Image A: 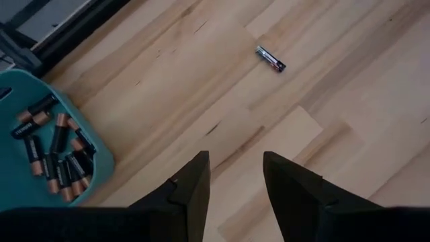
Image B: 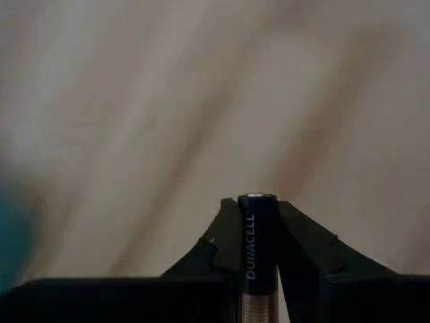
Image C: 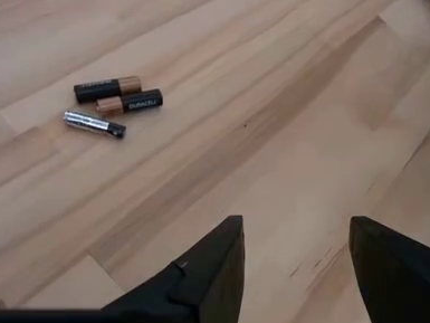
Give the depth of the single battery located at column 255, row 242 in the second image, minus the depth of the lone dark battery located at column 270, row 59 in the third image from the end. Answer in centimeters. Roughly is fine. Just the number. -18
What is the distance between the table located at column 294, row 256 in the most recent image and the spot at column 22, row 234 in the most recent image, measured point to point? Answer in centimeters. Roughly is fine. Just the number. 19
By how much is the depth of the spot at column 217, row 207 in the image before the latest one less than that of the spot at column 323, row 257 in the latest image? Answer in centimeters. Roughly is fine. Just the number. 9
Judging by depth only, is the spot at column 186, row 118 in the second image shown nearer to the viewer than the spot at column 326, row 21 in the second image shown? No.
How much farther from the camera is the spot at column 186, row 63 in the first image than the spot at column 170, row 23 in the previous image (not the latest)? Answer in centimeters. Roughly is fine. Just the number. 8
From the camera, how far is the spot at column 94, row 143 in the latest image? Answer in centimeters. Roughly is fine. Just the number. 28
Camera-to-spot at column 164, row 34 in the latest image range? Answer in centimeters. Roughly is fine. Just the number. 34
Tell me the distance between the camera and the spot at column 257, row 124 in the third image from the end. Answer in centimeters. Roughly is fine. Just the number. 27
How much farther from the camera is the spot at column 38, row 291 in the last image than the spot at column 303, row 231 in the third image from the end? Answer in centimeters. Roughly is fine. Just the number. 17
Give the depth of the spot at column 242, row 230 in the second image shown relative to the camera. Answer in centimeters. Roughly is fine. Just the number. 8
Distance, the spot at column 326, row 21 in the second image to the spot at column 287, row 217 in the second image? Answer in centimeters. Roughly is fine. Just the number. 13
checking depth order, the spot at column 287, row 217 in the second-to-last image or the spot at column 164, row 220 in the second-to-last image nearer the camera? spot at column 287, row 217 in the second-to-last image
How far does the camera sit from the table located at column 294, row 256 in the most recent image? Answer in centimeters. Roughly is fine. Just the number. 28
